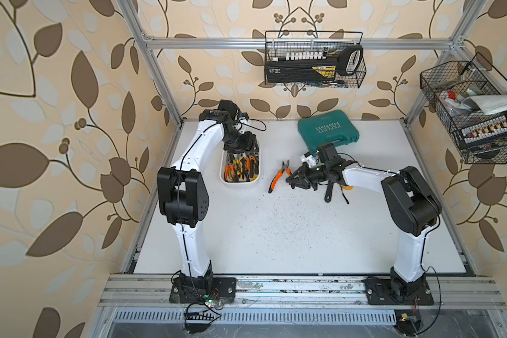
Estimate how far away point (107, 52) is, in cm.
77.4
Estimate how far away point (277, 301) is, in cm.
74.1
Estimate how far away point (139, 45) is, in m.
0.926
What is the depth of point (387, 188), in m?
0.538
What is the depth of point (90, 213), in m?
0.701
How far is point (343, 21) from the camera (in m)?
0.881
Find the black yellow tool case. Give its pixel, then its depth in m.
(278, 71), 0.847 m
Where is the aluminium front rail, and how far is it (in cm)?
(118, 291), 76.6 cm
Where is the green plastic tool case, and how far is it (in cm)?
(333, 128), 113.3 cm
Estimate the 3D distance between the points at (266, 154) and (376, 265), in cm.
59.5
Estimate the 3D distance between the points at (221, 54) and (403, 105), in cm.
88.8
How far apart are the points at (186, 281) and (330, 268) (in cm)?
44.8
